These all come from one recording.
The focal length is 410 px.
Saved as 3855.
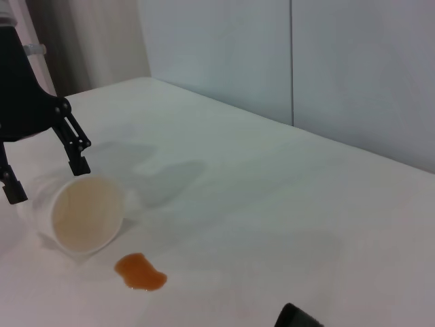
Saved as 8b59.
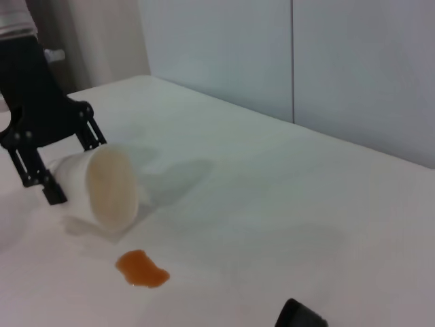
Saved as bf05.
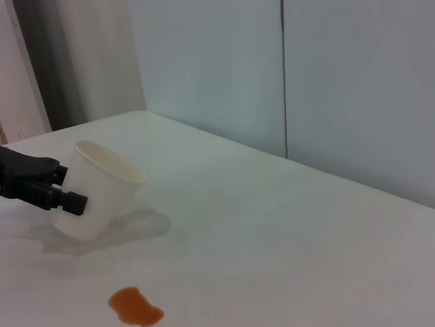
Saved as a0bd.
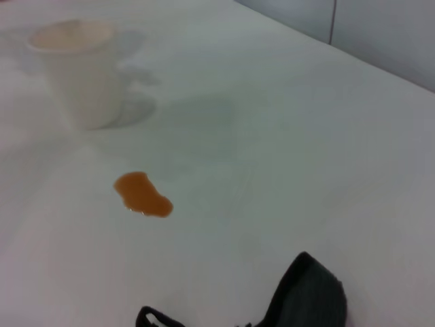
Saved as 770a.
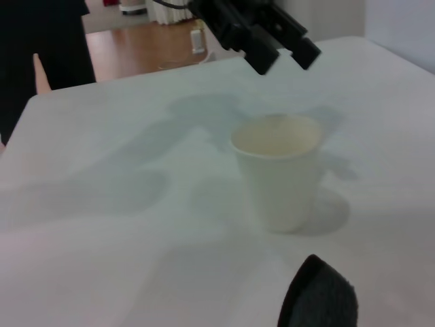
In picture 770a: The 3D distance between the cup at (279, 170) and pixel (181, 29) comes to 2488mm.
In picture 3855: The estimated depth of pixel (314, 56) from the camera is 515mm.
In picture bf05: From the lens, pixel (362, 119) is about 478mm away.
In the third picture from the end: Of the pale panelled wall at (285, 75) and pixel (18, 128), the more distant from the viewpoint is pixel (18, 128).
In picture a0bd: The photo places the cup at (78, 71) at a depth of 345mm.
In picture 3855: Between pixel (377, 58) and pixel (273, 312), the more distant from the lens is pixel (377, 58).
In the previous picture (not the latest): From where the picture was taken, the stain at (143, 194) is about 316mm away.
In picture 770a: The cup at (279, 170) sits 310mm from the camera.
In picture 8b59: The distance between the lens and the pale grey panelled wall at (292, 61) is 549mm.
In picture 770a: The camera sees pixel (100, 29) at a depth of 2711mm.
